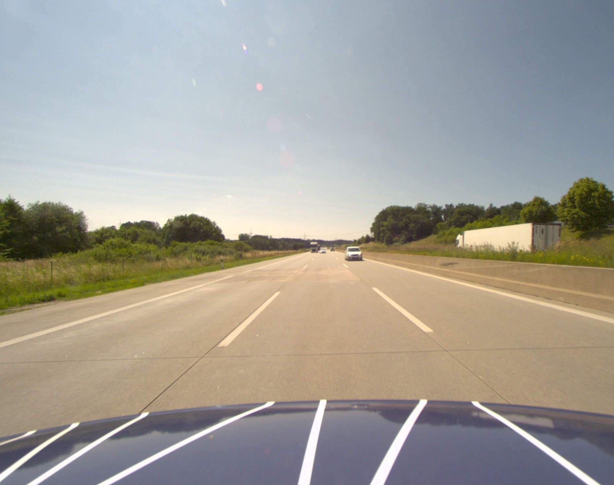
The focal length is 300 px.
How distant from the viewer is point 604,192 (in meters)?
35.8

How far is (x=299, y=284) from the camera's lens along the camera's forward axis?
1370 centimetres

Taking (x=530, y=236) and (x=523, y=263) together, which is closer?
(x=523, y=263)

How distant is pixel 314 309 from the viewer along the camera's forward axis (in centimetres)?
805

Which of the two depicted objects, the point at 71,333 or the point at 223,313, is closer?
the point at 71,333

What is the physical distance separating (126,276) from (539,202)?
193ft

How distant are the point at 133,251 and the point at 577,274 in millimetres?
37382

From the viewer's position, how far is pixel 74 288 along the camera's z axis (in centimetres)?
1330

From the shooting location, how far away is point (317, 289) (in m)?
12.0

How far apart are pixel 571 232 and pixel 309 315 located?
92.4ft

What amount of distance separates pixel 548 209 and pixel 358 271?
47.3m

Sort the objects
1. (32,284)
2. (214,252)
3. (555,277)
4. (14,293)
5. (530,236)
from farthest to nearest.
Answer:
(214,252) → (530,236) → (32,284) → (14,293) → (555,277)

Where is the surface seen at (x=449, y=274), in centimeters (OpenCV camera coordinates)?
(690, 154, 1388)

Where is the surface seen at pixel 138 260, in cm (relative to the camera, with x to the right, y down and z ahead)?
(-1834, 200, 3359)

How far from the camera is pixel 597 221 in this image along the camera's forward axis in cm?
3572

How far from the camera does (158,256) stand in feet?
125

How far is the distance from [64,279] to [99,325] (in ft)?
36.0

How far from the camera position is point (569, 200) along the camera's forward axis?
38675 mm

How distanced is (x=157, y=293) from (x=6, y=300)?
548 centimetres

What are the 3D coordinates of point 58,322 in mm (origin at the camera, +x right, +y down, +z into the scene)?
(-6218, 2034, 7759)

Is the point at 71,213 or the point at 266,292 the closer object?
the point at 266,292

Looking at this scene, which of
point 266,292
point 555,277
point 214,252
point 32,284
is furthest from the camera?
point 214,252

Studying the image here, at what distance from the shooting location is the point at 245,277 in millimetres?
18506
